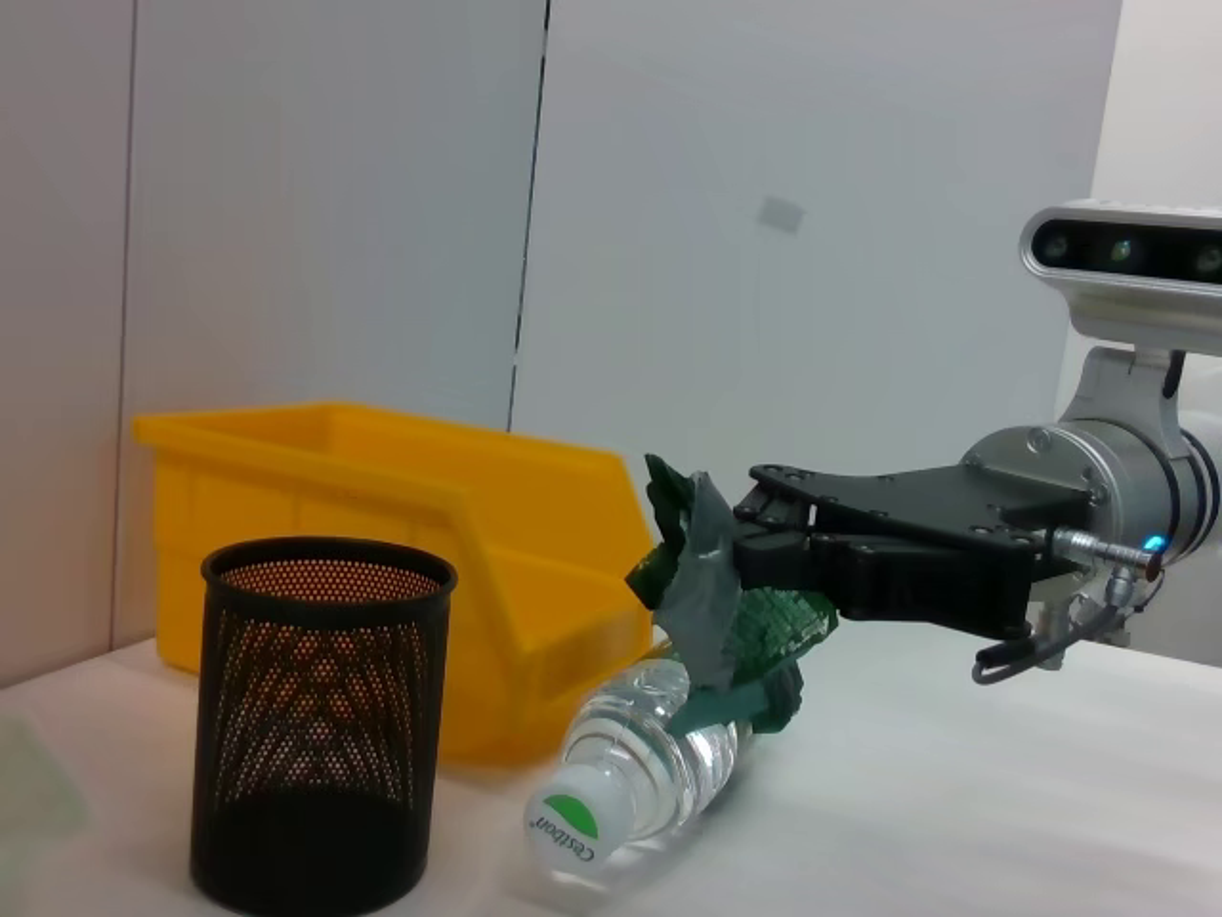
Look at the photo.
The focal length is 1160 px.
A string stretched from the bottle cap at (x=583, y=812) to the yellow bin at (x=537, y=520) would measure 0.230 meters.
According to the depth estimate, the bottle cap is 0.379 meters from the camera.
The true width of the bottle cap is 0.036 meters.
